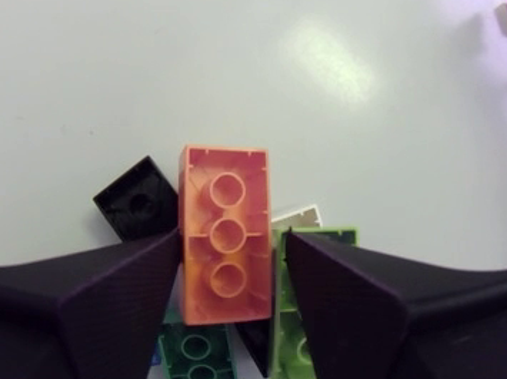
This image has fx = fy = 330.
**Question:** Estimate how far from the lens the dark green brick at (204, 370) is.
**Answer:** The camera is 126 mm from the dark green brick at (204, 370).

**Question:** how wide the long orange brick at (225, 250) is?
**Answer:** That'd be about 37 mm.

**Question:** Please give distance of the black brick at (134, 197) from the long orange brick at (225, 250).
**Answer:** approx 43 mm

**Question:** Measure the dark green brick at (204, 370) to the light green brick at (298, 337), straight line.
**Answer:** Roughly 49 mm.

